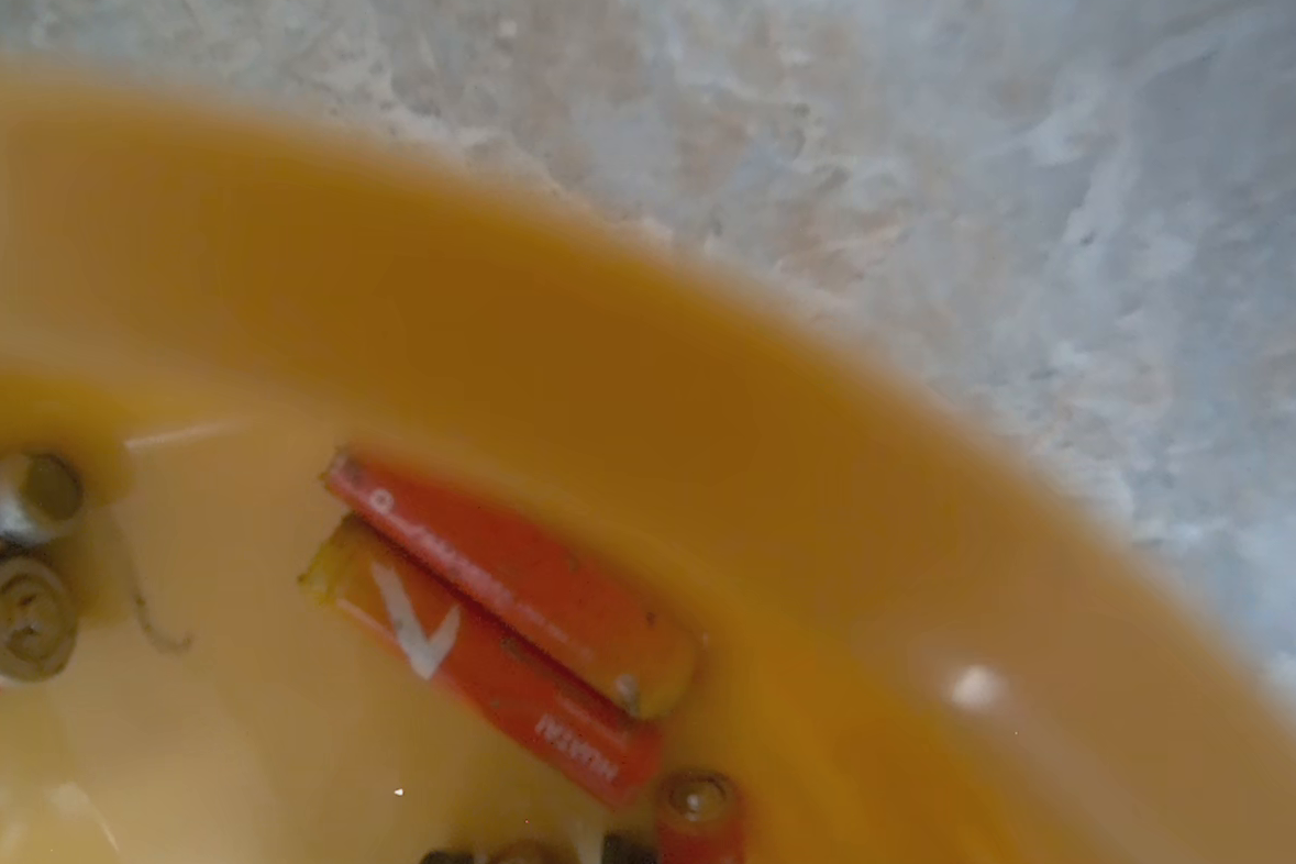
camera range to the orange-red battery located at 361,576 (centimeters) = 8.1
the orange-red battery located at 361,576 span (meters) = 0.043
